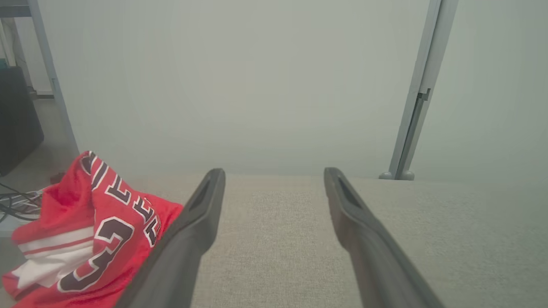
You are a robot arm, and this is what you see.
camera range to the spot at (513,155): 758 millimeters
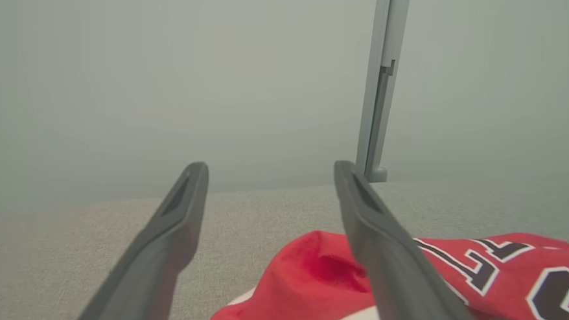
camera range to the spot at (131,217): 385 millimeters
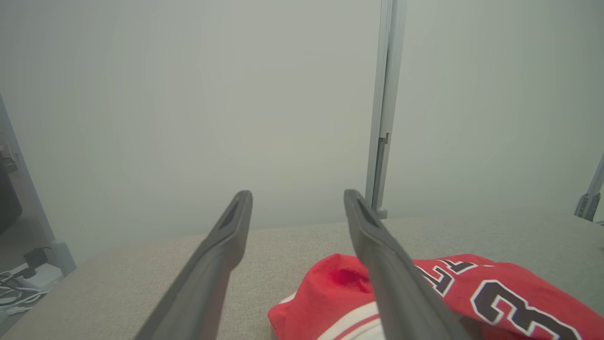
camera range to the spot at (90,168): 610 millimeters
